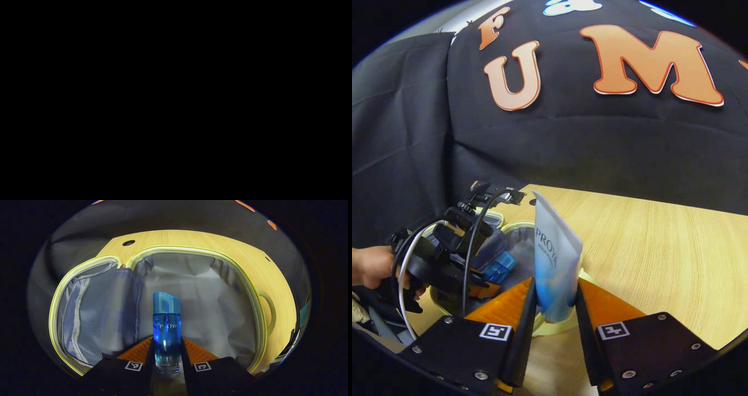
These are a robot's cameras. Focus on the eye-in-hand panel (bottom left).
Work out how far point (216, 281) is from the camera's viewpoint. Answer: 19.3 cm
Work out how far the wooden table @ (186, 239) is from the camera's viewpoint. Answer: 32.4 cm
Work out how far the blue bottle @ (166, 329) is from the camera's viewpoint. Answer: 11.7 cm
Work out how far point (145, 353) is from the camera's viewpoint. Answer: 8.8 cm
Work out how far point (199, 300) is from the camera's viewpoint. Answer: 17.5 cm
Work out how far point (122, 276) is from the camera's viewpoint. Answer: 12.5 cm
